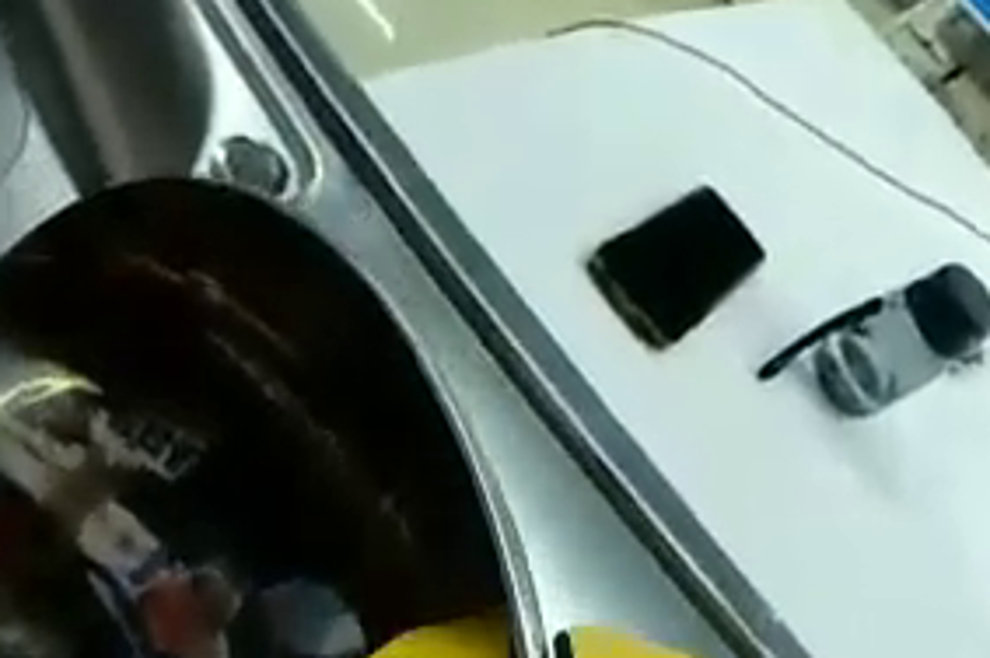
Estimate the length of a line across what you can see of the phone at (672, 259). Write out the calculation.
Physical size ≈ 7.4 cm
Edge pixels: (641, 220), (712, 307)
Apparent size = sqrt((712 - 641)^2 + (307 - 220)^2) = 112 px
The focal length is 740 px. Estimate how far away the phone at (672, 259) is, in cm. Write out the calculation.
Distance from the camera = focal length * physical size / apparent size = 740 * 7.4 / 112 = 48.9 cm
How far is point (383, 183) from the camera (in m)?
0.335
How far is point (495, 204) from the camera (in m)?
0.440
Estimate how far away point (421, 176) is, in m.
0.344
